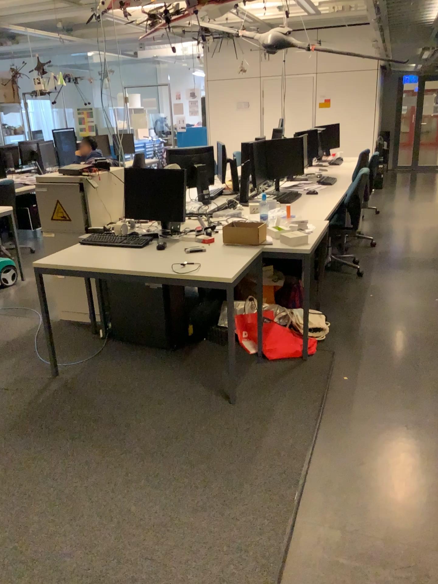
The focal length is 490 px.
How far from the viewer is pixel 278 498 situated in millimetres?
1980

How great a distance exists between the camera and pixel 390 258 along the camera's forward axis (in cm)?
498

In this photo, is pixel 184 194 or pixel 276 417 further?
pixel 184 194

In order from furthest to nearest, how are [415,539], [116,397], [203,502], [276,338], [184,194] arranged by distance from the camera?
[184,194] → [276,338] → [116,397] → [203,502] → [415,539]

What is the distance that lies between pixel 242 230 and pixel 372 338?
1.17 meters

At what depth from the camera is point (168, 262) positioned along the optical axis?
2666mm

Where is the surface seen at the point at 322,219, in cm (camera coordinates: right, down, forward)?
(77, -54, 362)

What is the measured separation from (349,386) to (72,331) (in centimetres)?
201

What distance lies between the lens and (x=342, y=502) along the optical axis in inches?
76.8

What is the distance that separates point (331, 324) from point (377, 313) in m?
0.43

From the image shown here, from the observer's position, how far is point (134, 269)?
2590mm

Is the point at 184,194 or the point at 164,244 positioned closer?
the point at 164,244

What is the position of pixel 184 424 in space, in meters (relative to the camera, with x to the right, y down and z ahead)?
(-0.17, 0.67, 2.48)

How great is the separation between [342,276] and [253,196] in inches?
45.0

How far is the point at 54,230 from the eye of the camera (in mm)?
3509

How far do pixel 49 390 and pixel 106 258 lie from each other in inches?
33.0

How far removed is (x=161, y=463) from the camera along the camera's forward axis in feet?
7.23

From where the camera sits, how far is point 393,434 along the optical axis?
2.33 m

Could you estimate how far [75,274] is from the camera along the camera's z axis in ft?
8.83

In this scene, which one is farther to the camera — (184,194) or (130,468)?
(184,194)

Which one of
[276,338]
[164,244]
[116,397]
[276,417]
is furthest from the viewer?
[276,338]

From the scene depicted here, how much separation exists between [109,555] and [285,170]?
12.2ft

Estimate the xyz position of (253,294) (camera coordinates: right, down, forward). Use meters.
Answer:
(0.22, 0.02, 3.06)
